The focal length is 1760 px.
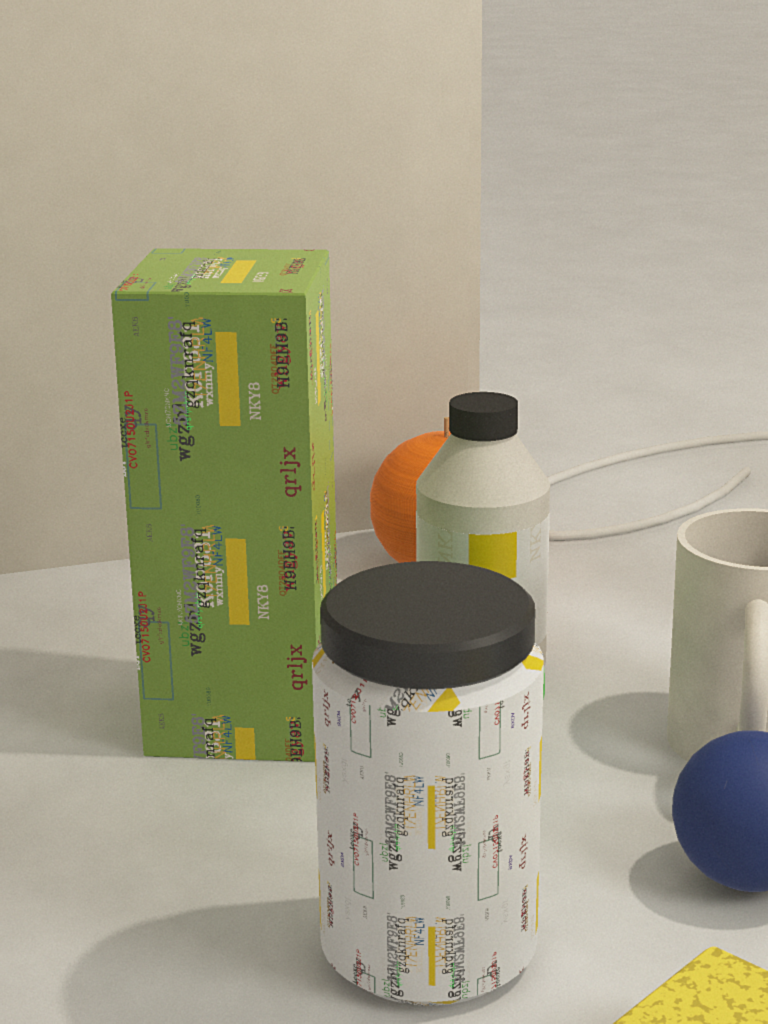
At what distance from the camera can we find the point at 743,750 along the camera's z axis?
0.612 meters

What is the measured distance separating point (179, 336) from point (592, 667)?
0.260 metres

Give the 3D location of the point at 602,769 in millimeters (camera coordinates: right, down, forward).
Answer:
(89, 104, 713)

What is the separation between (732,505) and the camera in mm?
986

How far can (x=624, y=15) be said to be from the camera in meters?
3.523

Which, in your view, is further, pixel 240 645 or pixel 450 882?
pixel 240 645

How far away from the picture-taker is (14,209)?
84.6 centimetres

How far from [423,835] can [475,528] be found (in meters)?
0.234

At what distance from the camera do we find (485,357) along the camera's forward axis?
126.8 cm

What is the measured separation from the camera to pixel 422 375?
0.938 meters

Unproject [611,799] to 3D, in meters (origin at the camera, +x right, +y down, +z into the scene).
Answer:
(0.089, 0.113, 0.691)

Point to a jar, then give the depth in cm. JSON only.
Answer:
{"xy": [428, 780], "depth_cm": 53.4}

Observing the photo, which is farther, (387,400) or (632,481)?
(632,481)

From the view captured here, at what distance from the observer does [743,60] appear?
2.832 meters

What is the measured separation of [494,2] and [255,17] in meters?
3.111

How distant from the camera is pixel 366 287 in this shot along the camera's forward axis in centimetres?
91.1

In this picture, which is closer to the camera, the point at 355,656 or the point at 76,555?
the point at 355,656

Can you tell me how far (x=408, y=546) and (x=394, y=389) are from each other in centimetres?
10.7
